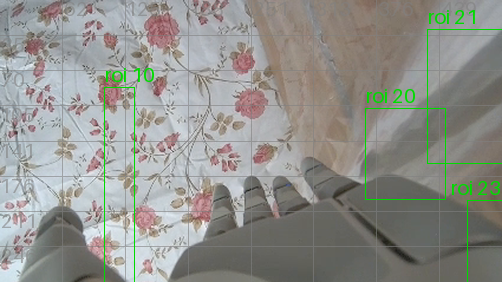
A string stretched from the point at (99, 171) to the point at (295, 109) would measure 446 mm.
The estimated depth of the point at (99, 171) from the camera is 557 mm.
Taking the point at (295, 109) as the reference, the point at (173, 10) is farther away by 194 mm.
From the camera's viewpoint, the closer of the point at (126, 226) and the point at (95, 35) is the point at (126, 226).
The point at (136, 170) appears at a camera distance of 551 mm.
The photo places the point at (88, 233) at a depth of 511 mm.
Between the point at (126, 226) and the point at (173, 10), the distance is 470 mm.
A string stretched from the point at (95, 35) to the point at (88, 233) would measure 439 mm.
